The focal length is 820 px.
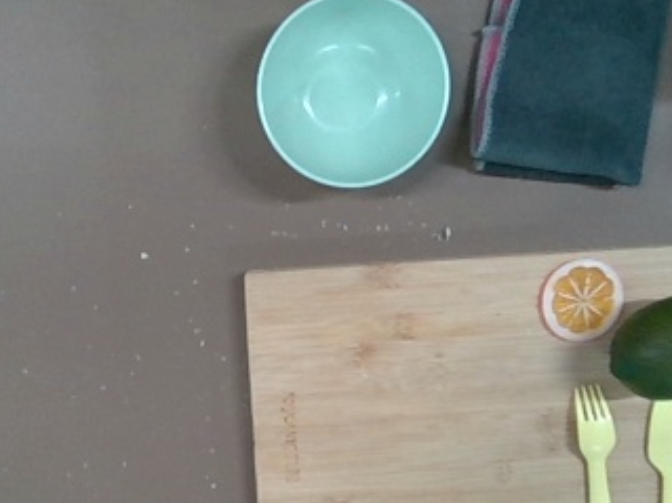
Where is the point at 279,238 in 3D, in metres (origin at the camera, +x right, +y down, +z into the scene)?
(-0.041, -0.008, 0.579)

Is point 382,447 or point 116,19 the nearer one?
point 116,19

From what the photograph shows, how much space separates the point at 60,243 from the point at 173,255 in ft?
0.27

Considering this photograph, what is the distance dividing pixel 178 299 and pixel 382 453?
184 millimetres

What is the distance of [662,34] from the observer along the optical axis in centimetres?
58.4

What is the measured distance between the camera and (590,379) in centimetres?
60.1

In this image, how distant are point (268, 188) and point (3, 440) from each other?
27.0 centimetres

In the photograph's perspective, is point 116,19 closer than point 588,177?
Yes

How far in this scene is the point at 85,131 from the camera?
55.6cm

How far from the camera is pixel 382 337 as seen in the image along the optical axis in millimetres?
580

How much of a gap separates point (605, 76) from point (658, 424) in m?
0.24

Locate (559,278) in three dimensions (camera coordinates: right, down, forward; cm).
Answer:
(15.1, 2.0, 58.8)

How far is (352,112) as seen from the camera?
56.7cm

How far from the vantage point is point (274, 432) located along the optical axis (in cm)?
57.8

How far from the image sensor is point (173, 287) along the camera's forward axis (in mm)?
573

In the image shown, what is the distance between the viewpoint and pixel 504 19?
577 mm

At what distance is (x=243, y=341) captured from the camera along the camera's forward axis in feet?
1.91

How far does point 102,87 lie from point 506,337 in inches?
13.02

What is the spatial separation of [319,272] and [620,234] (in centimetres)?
21.5

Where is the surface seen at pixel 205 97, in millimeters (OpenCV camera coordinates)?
(-91, -105, 565)
